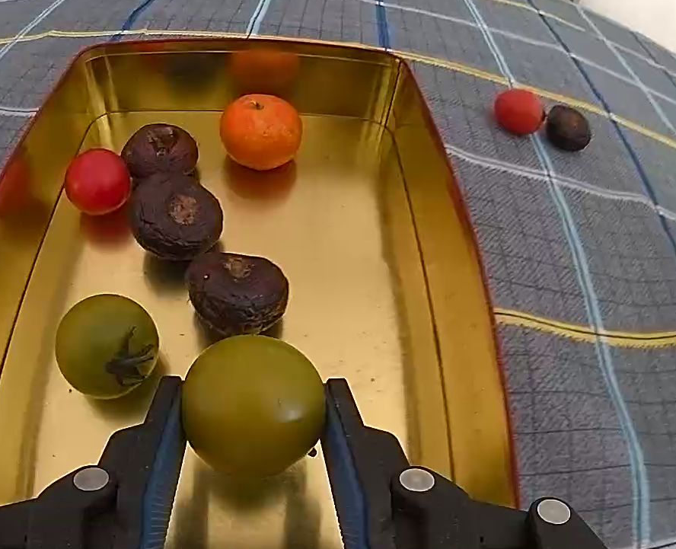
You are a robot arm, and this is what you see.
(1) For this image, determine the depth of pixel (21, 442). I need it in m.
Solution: 0.135 m from the camera.
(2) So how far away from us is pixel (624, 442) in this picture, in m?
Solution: Looks like 0.177 m.
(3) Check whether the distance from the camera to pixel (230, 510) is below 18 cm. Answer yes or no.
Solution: yes
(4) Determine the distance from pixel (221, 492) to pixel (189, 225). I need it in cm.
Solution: roughly 10.3 cm
